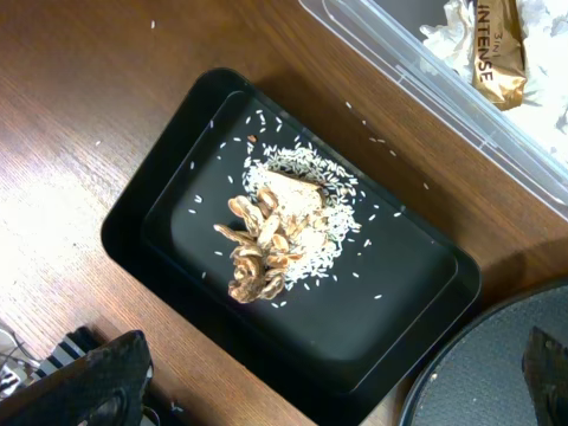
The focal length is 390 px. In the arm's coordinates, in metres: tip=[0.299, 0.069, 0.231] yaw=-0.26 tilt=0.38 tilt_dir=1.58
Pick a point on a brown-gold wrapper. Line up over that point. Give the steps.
Brown-gold wrapper: at (496, 47)
Where the gripper would land: (368, 229)
Error right in the image ≈ 0.091 m
Error up in the image ≈ 0.138 m
Image right, in the arm's axes = (cos(yaw), sin(yaw)) = (cos(-0.26), sin(-0.26)) = (0.966, -0.257)
Image up, in the arm's axes = (-sin(yaw), cos(yaw)) = (0.257, 0.966)
Move = error right · image right + error up · image up = 0.091 · (0.966, -0.257) + 0.138 · (0.257, 0.966) = (0.123, 0.110) m
New position = tip + move = (0.299, 0.069) + (0.123, 0.110) = (0.422, 0.179) m
Distance to move = √(0.123² + 0.110²) = 0.165 m
Lined up to begin with (within 0.02 m)? 0.165 ≥ 0.02, so no
